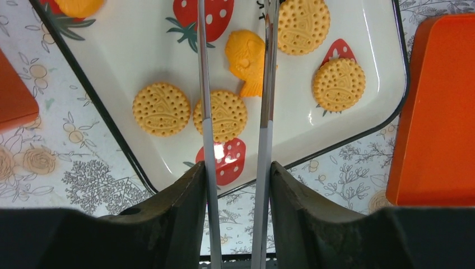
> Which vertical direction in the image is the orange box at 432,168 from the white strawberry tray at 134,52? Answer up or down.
Down
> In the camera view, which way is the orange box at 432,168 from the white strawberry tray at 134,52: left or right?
Right
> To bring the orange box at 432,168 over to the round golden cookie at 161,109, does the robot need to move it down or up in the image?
Up
